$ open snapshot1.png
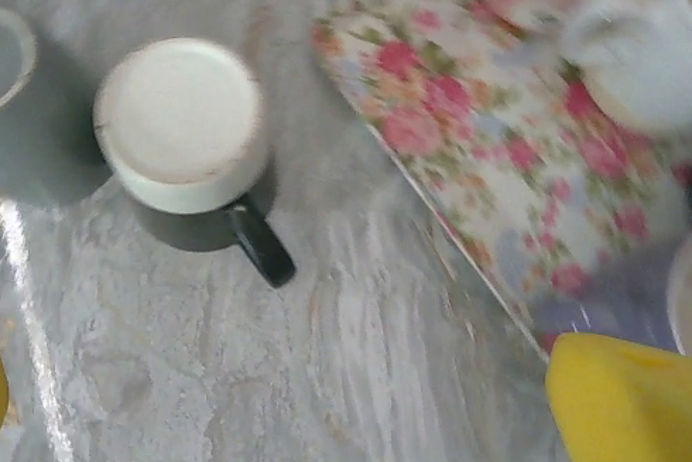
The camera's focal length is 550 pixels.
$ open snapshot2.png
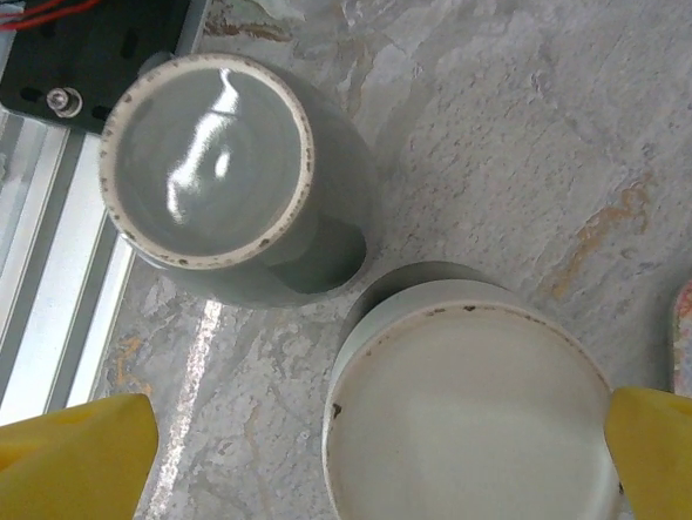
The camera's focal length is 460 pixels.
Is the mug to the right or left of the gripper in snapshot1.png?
left

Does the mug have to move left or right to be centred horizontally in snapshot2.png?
right

